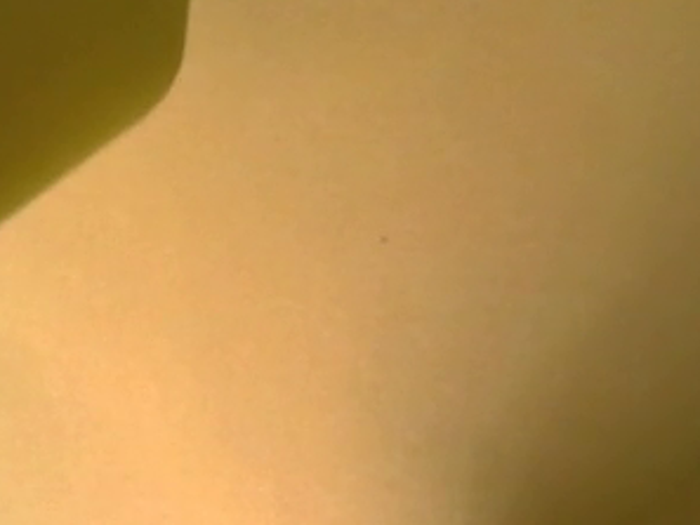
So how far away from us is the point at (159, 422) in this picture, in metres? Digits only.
0.100
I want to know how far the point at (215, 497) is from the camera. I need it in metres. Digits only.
0.098
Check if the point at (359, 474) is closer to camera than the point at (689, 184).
no
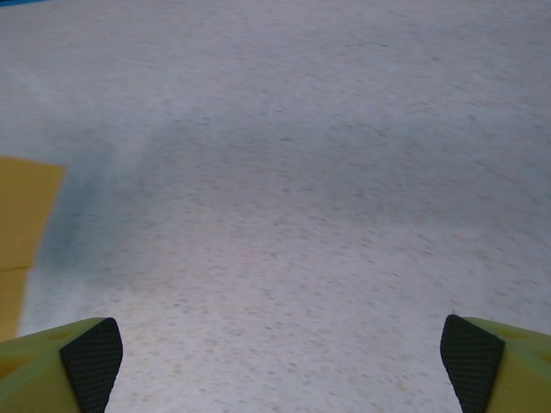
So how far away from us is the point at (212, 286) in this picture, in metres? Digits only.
0.335
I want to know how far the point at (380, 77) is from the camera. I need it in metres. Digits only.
0.370
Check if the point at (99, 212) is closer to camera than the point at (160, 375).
no
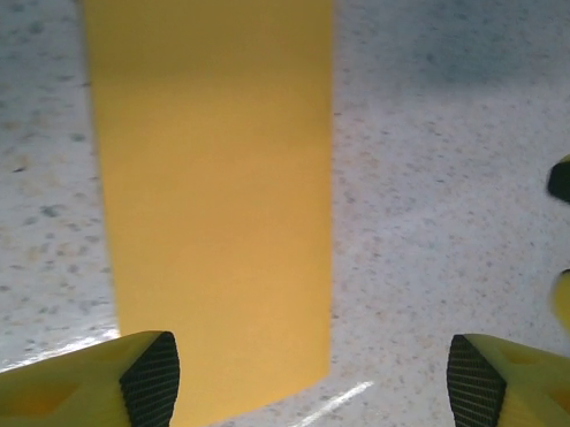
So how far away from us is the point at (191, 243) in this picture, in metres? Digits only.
0.180
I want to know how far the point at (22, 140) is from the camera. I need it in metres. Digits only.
0.143
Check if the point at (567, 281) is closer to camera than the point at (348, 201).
yes
